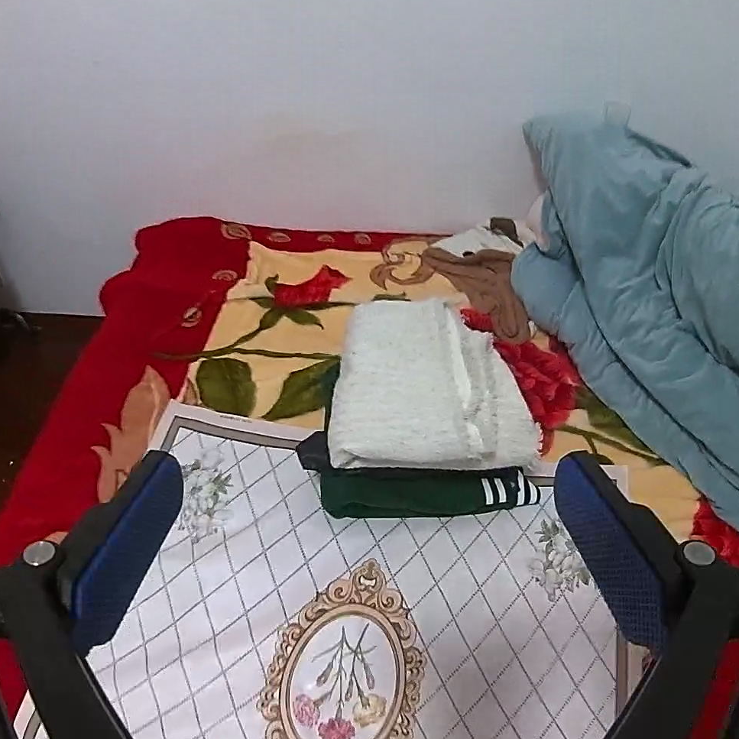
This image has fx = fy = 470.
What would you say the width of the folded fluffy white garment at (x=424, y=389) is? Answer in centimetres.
25.6
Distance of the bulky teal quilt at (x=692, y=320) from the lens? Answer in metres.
0.686
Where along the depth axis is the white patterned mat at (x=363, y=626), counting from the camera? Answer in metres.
0.527
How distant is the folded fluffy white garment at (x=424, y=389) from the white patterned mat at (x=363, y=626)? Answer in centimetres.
33.7
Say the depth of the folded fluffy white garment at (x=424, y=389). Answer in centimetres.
62.7
